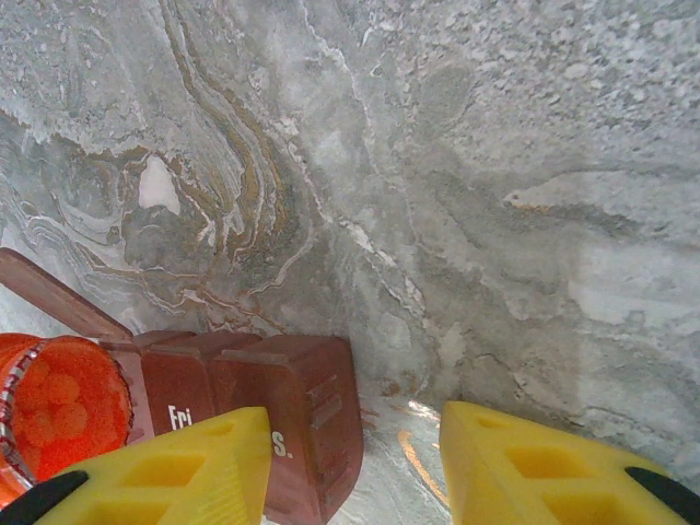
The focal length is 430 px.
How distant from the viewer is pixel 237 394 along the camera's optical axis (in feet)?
0.32

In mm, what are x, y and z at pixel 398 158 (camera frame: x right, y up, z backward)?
(10, 23, -92)

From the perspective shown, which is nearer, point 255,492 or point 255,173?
point 255,492

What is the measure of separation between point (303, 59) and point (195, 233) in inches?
2.43

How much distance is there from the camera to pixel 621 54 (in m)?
0.07

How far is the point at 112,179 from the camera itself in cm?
15.1

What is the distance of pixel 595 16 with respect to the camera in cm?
7.0

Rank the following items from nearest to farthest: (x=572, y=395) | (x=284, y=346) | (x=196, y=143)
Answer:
(x=572, y=395), (x=284, y=346), (x=196, y=143)

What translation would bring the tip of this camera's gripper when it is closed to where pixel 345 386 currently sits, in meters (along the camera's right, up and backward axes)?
(-0.003, 0.006, -0.009)

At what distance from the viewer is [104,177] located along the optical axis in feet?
0.50

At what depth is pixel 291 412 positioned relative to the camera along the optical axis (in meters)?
0.09

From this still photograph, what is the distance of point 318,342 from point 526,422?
0.05 meters

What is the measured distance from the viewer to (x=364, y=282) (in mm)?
102

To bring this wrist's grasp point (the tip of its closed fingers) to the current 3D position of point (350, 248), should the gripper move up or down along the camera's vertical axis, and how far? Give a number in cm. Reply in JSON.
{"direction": "up", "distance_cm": 3.9}

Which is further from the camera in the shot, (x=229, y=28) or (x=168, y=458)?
(x=229, y=28)

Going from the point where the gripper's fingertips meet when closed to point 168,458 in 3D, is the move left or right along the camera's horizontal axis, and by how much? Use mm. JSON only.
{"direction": "left", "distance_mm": 32}

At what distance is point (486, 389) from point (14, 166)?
21.7cm

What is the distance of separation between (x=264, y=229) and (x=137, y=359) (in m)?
0.05

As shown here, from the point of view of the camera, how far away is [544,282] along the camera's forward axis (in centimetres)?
8.1

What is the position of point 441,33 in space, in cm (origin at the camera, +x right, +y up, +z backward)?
(1.8, 4.5, -8.3)

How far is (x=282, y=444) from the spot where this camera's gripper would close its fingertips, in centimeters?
1.7

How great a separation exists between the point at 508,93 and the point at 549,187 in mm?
19

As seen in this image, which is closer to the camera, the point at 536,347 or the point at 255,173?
the point at 536,347

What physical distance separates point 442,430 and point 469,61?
0.247 feet

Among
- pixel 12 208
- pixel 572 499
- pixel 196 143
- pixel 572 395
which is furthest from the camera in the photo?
pixel 12 208

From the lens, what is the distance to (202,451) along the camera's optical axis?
0.233 feet

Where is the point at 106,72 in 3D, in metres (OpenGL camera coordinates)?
(-0.083, 0.064, -0.143)
